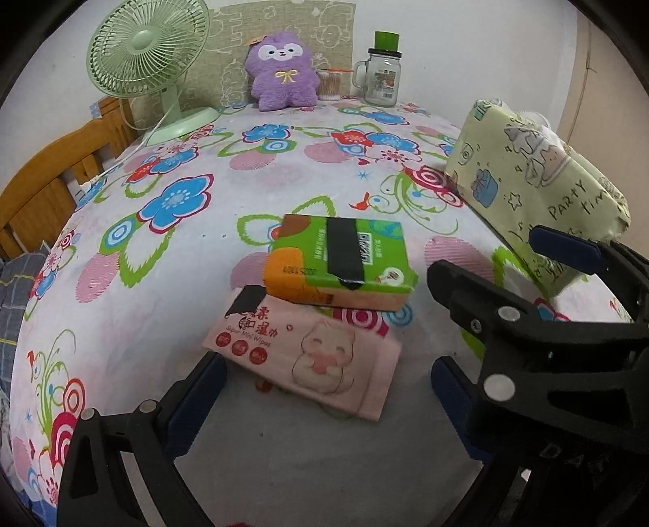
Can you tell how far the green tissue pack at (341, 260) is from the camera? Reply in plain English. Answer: The distance from the camera to the green tissue pack at (341, 260) is 12.1 cm.
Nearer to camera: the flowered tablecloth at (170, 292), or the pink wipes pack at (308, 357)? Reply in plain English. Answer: Of the pink wipes pack at (308, 357) and the flowered tablecloth at (170, 292), the one nearer the lens is the pink wipes pack.
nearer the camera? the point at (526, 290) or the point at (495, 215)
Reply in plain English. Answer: Between the point at (526, 290) and the point at (495, 215), the one that comes first in depth is the point at (526, 290).
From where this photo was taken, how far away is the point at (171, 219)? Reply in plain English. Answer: From the look of it, the point at (171, 219) is 18.4 cm from the camera.
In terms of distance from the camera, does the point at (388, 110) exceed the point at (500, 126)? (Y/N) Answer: Y
